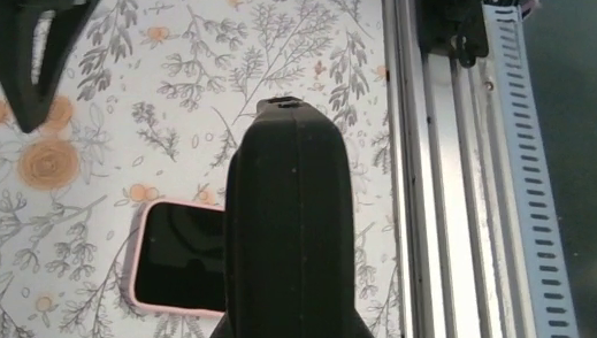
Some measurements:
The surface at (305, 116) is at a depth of 0.072 metres.
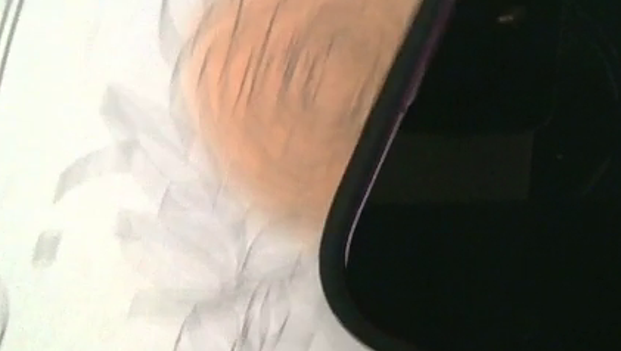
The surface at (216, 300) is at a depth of 0.095 metres.
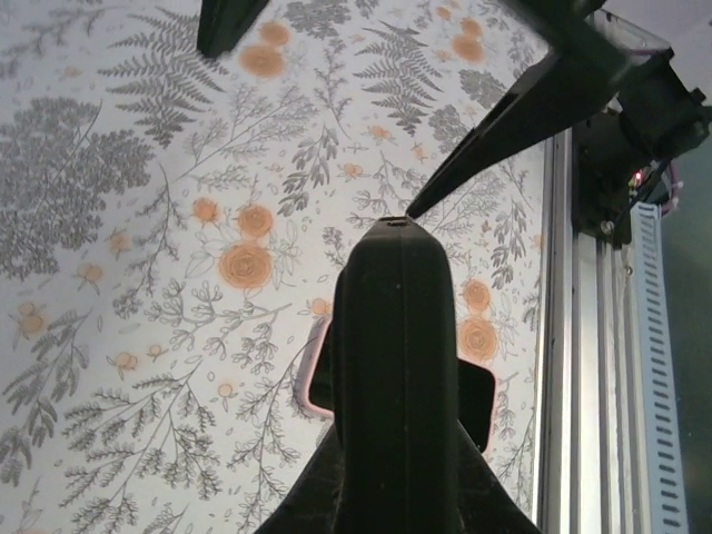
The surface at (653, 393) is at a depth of 0.437 metres.
